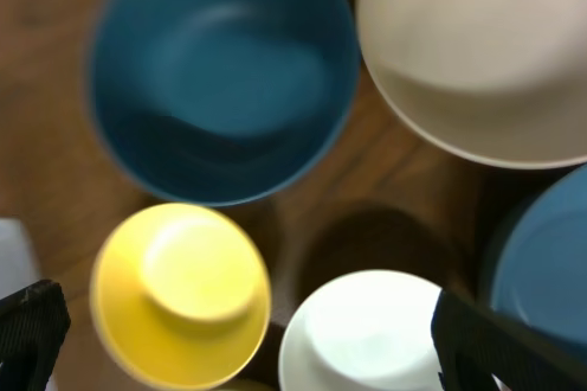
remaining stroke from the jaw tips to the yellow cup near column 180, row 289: 15.6 cm.
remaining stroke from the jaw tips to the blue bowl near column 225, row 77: 21.7 cm.
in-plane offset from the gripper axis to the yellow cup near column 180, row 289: Left by 4.9 cm, down by 12.7 cm.
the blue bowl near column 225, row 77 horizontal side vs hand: Left.
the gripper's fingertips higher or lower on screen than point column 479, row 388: Higher.
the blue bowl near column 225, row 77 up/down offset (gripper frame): Up by 1.9 cm.
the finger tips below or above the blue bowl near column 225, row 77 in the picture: Below.
